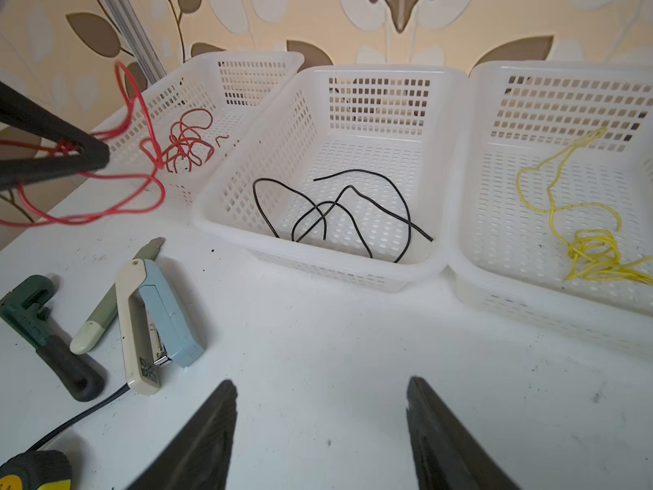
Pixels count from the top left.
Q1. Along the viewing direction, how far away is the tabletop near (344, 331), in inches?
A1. ~11.8 in.

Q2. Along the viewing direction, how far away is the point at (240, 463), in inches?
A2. ~9.7 in.

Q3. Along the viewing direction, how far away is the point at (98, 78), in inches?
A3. ~22.9 in.

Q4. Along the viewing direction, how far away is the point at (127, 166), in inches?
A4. ~18.4 in.

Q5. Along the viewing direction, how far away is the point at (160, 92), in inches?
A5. ~19.8 in.

